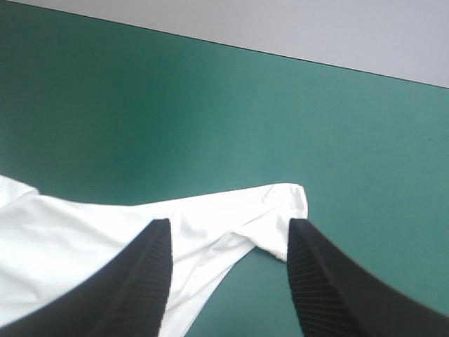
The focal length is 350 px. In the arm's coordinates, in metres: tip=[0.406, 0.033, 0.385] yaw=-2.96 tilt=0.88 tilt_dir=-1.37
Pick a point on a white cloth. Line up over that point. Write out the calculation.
White cloth: at (57, 241)
Spot straight below the gripper: (225, 316)
Error right in the image ≈ -0.207 m
Error up in the image ≈ 0.079 m
Image right, in the arm's axes = (cos(yaw), sin(yaw)) = (cos(-2.96), sin(-2.96)) = (-0.984, -0.181)
Image up, in the arm's axes = (-sin(yaw), cos(yaw)) = (0.181, -0.984)
Move = error right * image right + error up * image up = -0.207 * (-0.984, -0.181) + 0.079 * (0.181, -0.984) = (0.218, -0.040) m
Goal = tip + move = (0.406, 0.033) + (0.218, -0.040) = (0.624, -0.007) m
Length of the move = sqrt(0.218^2 + (-0.040)^2) = 0.222 m
Lined up to begin with (within 0.02 m)? 0.222 >= 0.02, so no
